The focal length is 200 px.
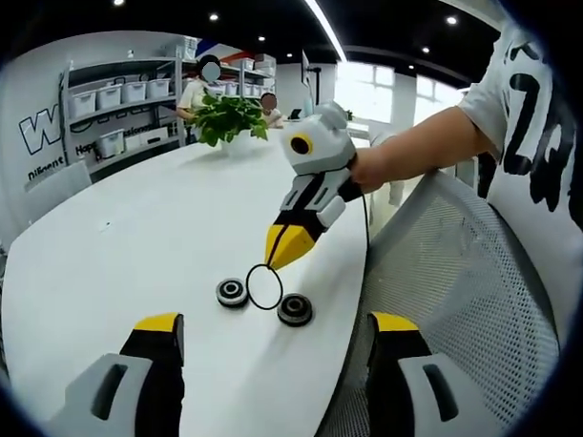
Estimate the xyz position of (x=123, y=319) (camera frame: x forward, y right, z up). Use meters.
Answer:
(0.182, -0.232, -0.138)

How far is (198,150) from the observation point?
3.400ft

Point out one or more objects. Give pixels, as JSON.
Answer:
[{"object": "rubber ring", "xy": [247, 288]}]

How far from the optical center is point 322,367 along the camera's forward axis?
0.565 feet

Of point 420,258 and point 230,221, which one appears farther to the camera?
point 230,221

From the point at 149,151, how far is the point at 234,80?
2.062m

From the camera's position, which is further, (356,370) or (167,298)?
(167,298)

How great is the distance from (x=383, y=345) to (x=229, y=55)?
14.420 feet

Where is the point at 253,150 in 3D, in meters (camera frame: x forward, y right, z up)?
(0.998, -0.196, 0.355)

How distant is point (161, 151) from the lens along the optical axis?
7.160 feet

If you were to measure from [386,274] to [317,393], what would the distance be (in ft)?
0.675

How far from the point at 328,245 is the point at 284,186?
27.4cm

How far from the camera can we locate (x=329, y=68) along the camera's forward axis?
13.850 feet

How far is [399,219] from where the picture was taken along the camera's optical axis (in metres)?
0.321

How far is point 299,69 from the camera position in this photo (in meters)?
4.302

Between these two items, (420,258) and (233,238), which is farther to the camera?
(233,238)

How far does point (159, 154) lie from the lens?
216.9 cm

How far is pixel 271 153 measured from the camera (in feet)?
3.066
